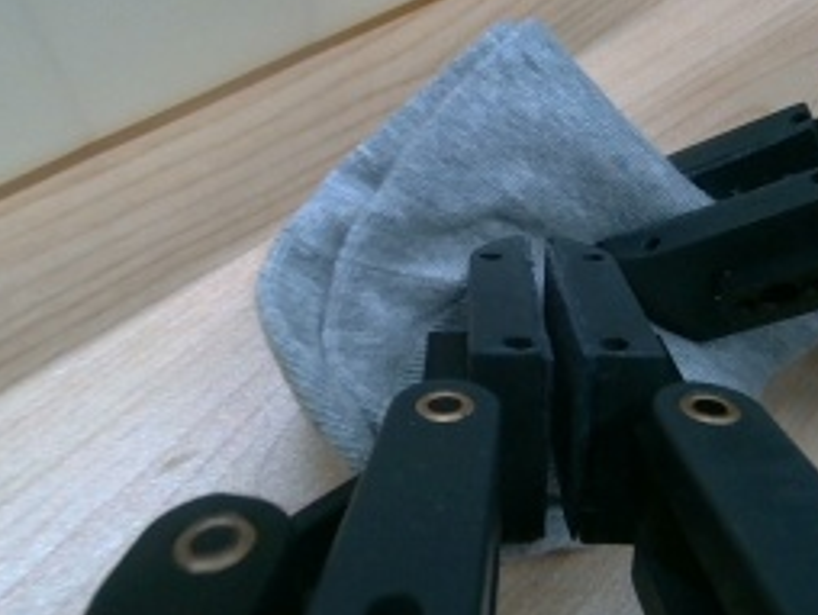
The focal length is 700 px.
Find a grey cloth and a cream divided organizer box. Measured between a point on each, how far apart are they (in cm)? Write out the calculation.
Grey cloth: pixel (507, 156), depth ≈ 10.0 cm
Cream divided organizer box: pixel (24, 8), depth ≈ 12.0 cm
Gap across the image ≈ 8.7 cm
Depth gap = 12.0 − 10.0 = 2.0 cm
Straight-line distance = √(gap across the image² + depth gap²) = √(8.7² + 2.0²) = 8.9 cm
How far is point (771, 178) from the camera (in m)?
0.12
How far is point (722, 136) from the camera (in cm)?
12.1
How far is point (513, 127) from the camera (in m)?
0.10
